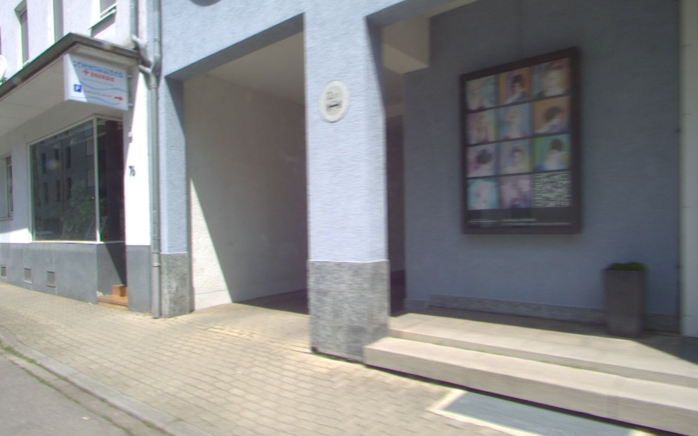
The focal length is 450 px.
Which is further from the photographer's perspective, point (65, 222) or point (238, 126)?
point (65, 222)

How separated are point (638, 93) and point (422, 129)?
2.40 metres

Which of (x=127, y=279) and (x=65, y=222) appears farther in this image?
(x=65, y=222)

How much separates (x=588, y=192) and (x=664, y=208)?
0.67 m

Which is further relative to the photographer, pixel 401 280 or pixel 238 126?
pixel 401 280

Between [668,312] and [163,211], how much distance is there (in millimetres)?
6570

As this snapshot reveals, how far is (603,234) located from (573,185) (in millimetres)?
573

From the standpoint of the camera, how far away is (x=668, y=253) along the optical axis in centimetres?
444

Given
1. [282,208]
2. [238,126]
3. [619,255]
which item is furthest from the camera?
[282,208]

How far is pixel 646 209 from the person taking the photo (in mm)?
4565

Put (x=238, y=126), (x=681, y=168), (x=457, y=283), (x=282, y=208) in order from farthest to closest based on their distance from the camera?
(x=282, y=208)
(x=238, y=126)
(x=457, y=283)
(x=681, y=168)

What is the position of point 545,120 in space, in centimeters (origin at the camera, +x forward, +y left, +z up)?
(504, -212, 102)

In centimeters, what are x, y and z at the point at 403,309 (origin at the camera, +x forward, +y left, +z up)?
(741, -89, -143)

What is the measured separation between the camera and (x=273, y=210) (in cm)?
924

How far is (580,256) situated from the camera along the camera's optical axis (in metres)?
4.91

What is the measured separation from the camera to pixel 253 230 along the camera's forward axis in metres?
8.75

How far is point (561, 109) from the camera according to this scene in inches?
193

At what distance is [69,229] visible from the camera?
34.4ft

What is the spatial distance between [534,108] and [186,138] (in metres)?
5.13

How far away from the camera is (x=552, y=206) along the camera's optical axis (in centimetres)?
496

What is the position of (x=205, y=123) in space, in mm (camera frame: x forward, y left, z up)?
(7864, 2499, 1580)

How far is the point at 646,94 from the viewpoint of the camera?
15.0 feet

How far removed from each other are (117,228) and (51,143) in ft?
13.1
